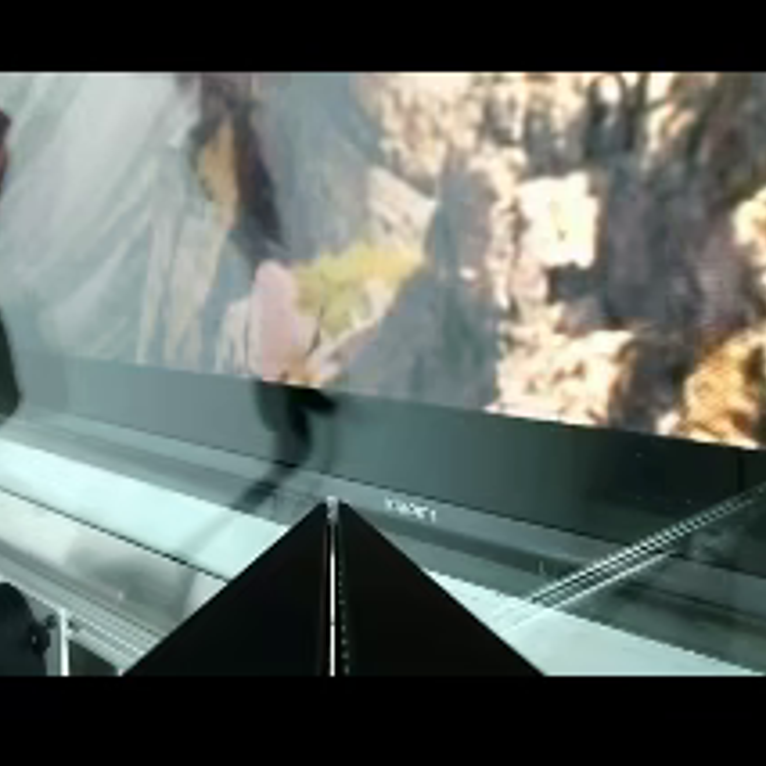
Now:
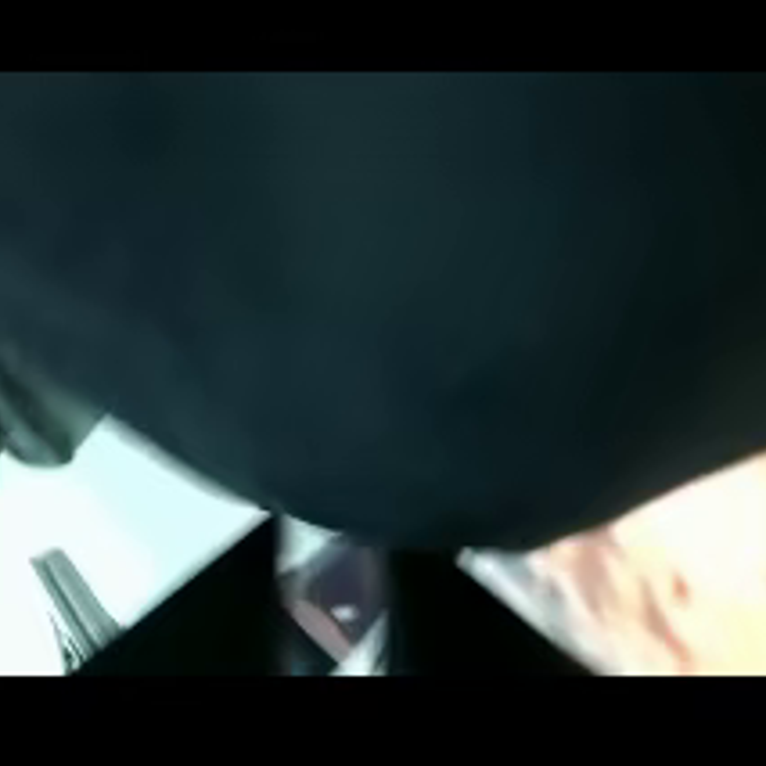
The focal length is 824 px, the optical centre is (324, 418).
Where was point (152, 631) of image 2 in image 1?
on the gripper
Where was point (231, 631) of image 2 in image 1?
on the gripper
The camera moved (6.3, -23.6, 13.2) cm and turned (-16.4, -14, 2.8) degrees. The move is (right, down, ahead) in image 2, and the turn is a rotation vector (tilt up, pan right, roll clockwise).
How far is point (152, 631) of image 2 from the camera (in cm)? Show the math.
Same point in image 1: it moves with the camera, so can't triangulate
Depth ~ 13.2 cm
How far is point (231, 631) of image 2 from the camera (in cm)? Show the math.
Same point in image 1: it moves with the camera, so can't triangulate
Depth ~ 13.8 cm
